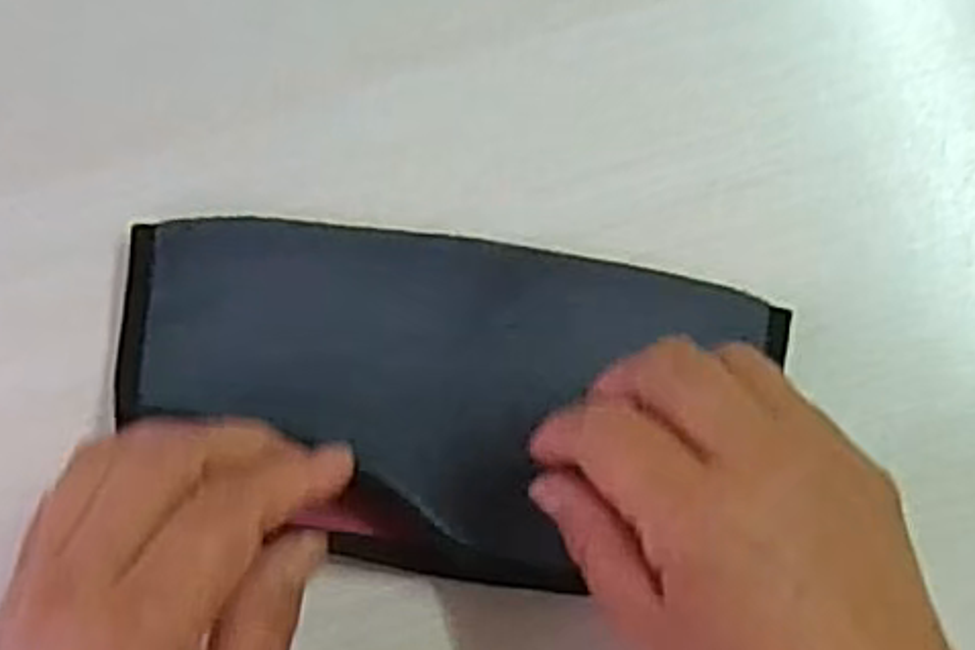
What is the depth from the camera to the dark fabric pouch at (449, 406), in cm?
39.4
